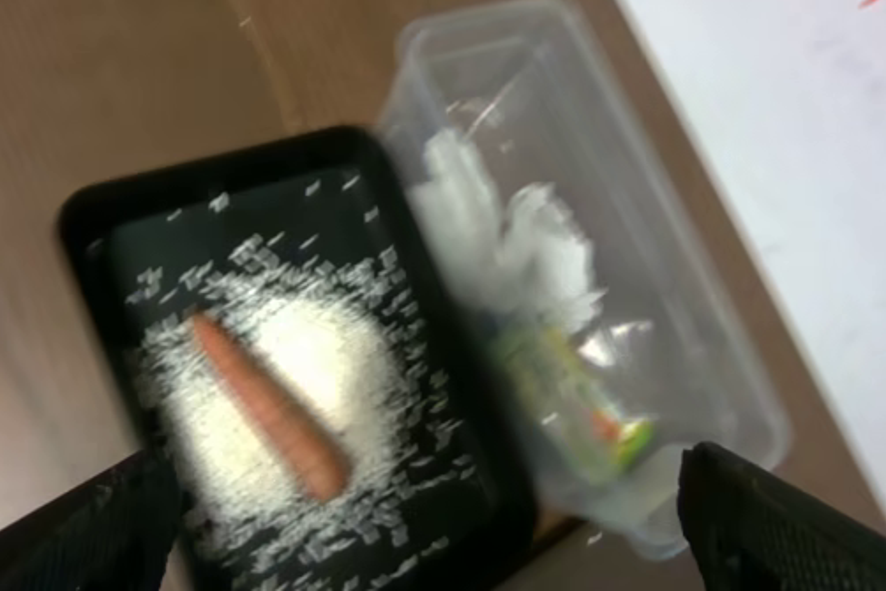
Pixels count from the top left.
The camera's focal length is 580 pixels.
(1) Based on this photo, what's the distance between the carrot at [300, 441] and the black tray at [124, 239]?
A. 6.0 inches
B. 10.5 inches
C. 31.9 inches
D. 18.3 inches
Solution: A
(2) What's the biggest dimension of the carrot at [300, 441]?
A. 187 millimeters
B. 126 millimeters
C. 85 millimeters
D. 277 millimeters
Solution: B
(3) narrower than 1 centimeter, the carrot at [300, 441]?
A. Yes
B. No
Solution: B
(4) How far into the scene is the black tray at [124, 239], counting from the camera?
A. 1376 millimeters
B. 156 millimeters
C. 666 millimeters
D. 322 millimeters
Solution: D
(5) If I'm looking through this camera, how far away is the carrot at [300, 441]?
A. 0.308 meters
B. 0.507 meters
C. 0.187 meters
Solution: A
